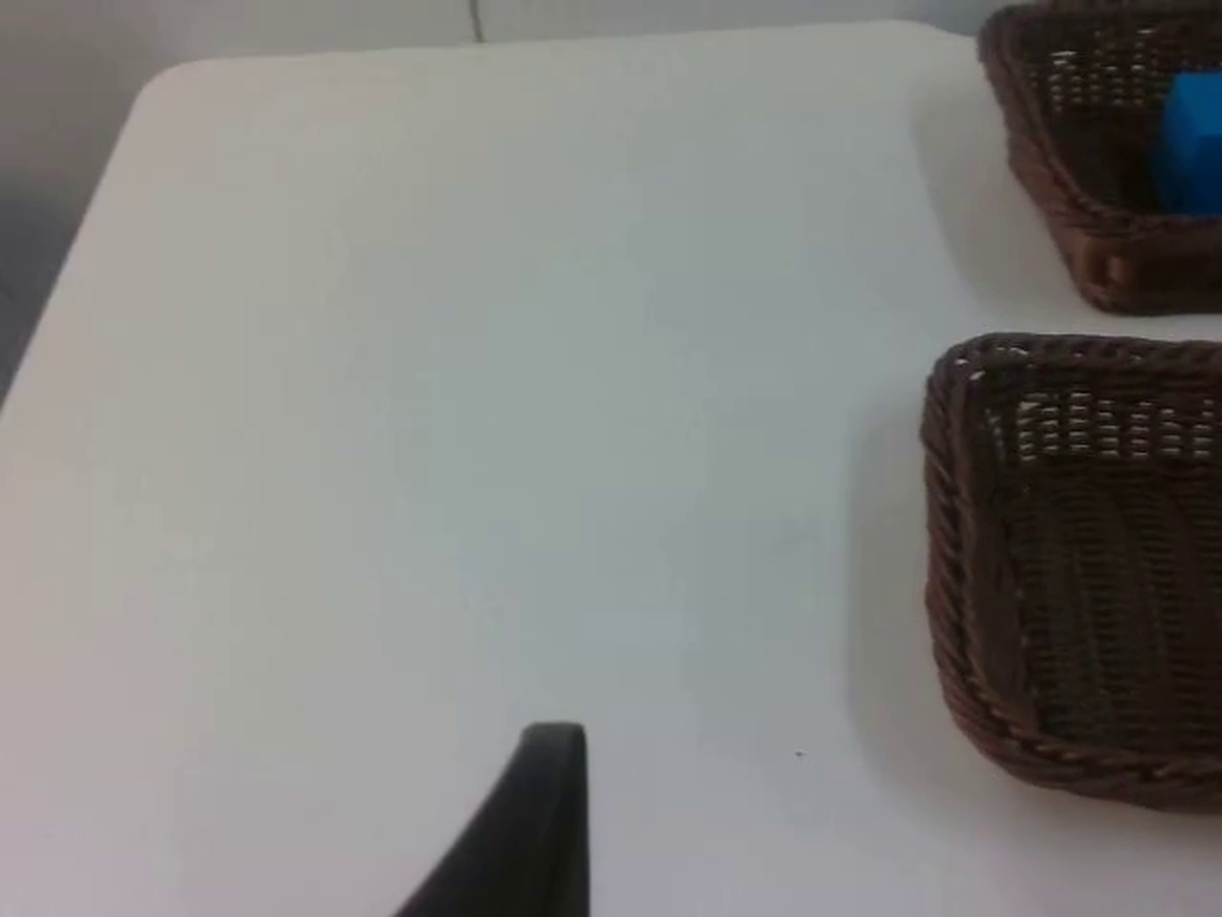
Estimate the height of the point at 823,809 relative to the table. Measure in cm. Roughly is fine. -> 0
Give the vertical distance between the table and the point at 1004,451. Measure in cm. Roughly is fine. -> 3
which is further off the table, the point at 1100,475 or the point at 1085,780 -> point at 1085,780
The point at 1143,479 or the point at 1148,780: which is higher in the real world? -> point at 1148,780
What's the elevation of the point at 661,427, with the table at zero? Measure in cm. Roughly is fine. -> 0
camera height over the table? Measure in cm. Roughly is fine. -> 39
